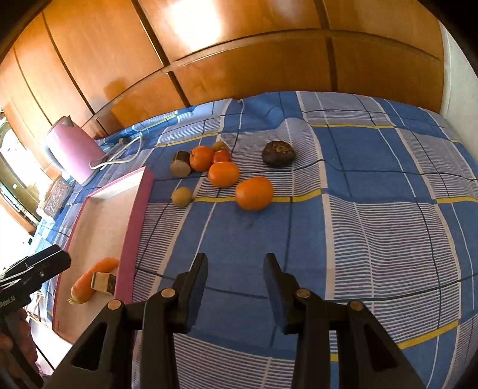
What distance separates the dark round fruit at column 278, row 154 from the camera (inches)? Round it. 9 inches.
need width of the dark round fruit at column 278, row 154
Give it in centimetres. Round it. 4 centimetres.
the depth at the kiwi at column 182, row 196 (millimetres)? 231 millimetres.
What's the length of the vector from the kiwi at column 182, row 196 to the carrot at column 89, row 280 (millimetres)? 180 millimetres.
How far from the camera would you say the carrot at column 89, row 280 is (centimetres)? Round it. 18 centimetres.
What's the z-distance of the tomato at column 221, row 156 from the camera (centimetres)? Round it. 25 centimetres.
